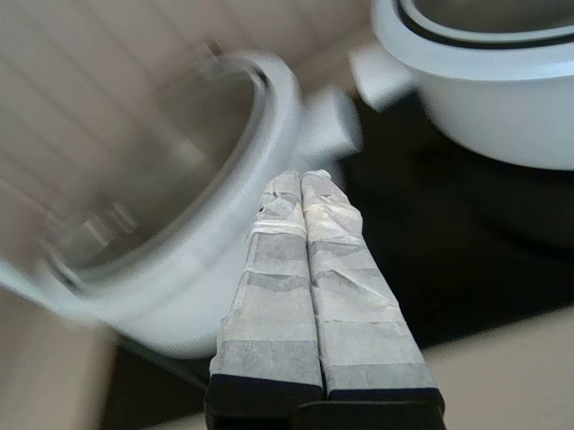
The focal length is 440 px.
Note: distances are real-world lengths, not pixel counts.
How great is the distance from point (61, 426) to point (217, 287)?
291mm

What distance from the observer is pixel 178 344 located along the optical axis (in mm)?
421

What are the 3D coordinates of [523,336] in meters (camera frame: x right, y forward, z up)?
(0.152, 0.291, -0.078)

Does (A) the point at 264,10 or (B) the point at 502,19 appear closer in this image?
(B) the point at 502,19

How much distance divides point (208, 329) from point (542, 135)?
31.0 centimetres

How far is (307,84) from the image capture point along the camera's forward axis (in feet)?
1.999

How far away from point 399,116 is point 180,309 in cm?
30.0

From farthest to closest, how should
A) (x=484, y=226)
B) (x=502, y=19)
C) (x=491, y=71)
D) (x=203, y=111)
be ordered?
(x=203, y=111)
(x=502, y=19)
(x=484, y=226)
(x=491, y=71)

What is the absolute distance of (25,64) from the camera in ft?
1.989

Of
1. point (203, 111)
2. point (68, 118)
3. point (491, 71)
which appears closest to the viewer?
point (491, 71)

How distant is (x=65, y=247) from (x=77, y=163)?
34.4 cm

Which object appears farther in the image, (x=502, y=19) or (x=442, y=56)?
(x=502, y=19)

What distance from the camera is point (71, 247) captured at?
44.1cm

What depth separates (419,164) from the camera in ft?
1.386

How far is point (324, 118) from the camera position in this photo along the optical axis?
1.301 feet

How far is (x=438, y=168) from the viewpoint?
0.406 metres

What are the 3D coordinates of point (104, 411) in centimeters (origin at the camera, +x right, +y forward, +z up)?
(-19.6, 46.1, -21.1)

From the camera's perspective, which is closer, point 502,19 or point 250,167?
point 250,167

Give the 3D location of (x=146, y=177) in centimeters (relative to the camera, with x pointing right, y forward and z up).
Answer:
(-18.3, 56.1, 4.8)

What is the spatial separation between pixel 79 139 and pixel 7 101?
0.115 metres

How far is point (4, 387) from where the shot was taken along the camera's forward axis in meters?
0.597

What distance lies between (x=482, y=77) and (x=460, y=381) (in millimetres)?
198

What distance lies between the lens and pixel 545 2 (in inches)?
17.00
